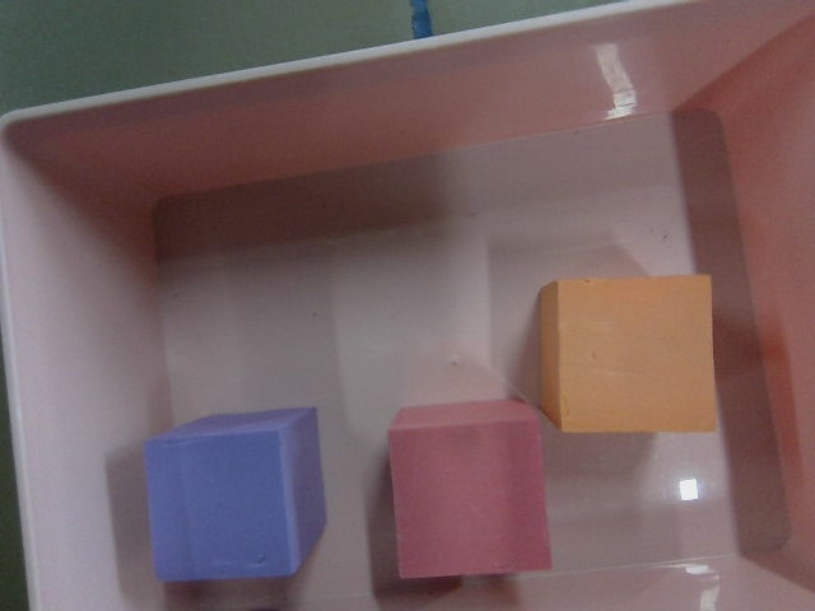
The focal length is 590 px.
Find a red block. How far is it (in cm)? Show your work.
Pixel: (469, 485)
Endpoints: (394, 494), (544, 484)
Span in pixels = √((544 − 394)² + (494 − 484)²) = 150 px
Actual span ≈ 6.1 cm
Distance from the camera = focal length × actual span ÷ span in pixels = 590 × 6.1 ÷ 150 = 24.0 cm
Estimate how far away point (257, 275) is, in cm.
31.4
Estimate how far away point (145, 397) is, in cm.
29.7
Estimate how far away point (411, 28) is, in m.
0.316
